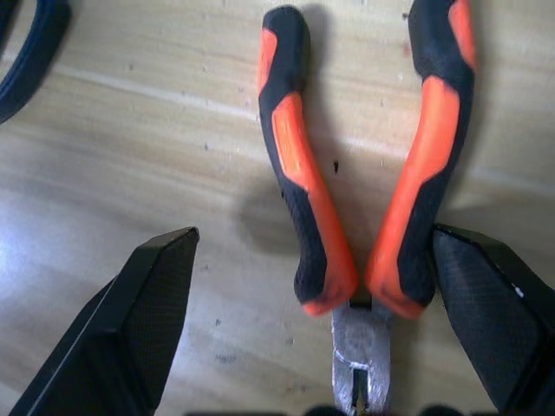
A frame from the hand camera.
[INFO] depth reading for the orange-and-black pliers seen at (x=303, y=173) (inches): 4
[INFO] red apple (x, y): not in the image
